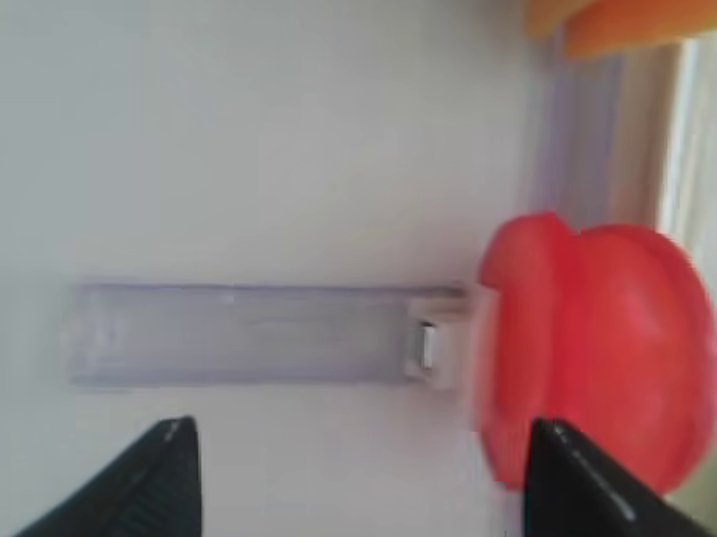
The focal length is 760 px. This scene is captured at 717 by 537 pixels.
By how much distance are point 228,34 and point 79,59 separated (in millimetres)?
47

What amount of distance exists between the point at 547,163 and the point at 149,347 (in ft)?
0.49

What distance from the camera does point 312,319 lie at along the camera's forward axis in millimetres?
258

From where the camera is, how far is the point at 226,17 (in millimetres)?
245

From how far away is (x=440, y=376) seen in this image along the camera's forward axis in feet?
0.73

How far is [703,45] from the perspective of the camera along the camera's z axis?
261 millimetres

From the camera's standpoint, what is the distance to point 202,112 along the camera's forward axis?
9.72 inches

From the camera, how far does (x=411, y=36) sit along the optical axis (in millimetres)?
251

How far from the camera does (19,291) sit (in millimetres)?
246

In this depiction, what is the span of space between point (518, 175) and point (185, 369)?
131 millimetres

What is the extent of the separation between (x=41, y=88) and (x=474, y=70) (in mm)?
140

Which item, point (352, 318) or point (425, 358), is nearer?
point (425, 358)

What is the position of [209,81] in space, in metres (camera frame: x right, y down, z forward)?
(-0.048, -0.061, 0.246)

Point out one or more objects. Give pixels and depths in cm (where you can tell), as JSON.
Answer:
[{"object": "tomato slices", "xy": [598, 356], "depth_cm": 20.5}, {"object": "clear rack", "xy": [250, 333]}]

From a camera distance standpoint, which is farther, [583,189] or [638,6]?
[583,189]

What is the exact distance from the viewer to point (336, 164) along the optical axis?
25.3 centimetres

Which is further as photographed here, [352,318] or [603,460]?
[352,318]

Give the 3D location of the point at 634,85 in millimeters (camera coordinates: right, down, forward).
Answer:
(93, -62, 259)
